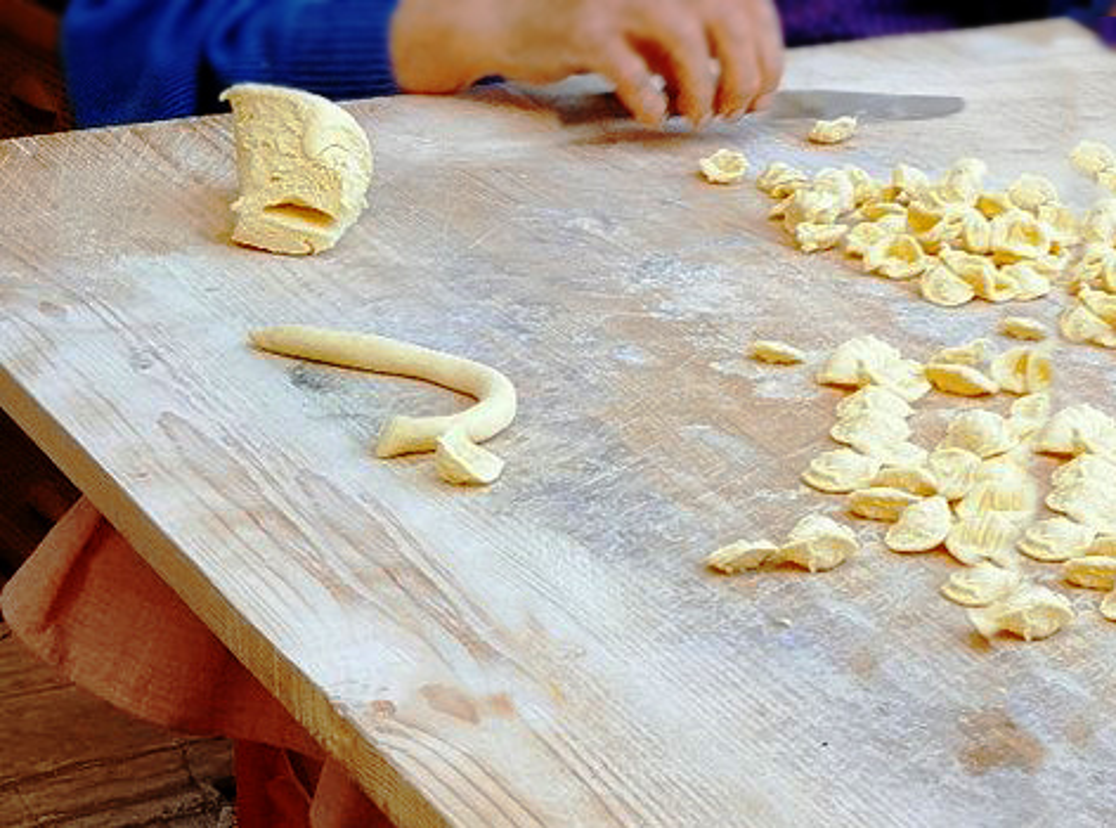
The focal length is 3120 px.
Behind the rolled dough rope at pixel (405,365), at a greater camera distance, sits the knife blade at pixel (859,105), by 0.4 m.
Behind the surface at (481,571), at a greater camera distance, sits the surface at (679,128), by 0.4 m.
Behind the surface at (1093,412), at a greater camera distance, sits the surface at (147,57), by 0.4 m.
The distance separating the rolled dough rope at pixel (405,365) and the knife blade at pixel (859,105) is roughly 0.4 m.
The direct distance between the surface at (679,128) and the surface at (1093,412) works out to 0.4 m.
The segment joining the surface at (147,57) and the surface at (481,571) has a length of 0.6 m.
